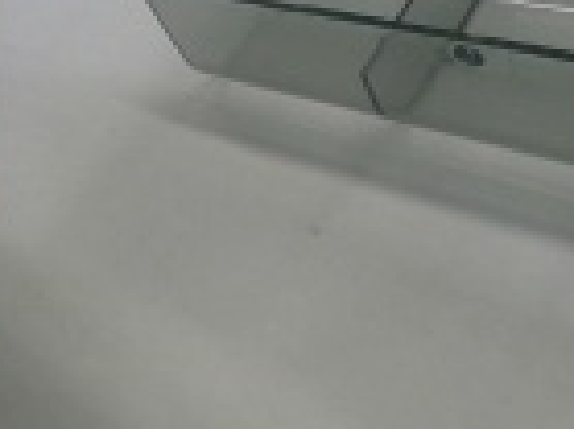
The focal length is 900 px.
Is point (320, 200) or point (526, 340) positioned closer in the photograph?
point (526, 340)

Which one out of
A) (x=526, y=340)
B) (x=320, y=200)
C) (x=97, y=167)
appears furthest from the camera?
(x=97, y=167)

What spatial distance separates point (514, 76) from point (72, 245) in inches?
4.86

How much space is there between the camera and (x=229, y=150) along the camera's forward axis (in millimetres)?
237

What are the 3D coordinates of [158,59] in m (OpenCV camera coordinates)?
(-0.039, -0.047, 0.268)

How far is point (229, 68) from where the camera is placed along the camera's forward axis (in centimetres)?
23.0

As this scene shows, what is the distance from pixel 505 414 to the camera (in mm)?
175

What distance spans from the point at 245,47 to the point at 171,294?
62 mm

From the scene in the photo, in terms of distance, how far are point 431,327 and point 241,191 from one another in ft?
0.208

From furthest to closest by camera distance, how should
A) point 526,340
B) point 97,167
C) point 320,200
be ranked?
point 97,167 > point 320,200 > point 526,340

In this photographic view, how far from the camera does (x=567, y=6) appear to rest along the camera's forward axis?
22.1 cm

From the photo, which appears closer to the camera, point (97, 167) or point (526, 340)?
point (526, 340)

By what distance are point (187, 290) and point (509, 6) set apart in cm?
10.7

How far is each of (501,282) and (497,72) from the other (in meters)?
0.045

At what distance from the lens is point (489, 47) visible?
168mm

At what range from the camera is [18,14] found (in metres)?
0.308

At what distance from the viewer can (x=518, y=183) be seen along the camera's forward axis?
7.98 inches

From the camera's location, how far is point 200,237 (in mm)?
224

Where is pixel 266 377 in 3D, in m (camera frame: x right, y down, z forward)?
(-0.005, 0.035, 0.196)

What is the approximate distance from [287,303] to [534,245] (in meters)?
0.055

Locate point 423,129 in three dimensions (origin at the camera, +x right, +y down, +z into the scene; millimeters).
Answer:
(33, -21, 219)

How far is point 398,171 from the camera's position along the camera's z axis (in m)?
0.216
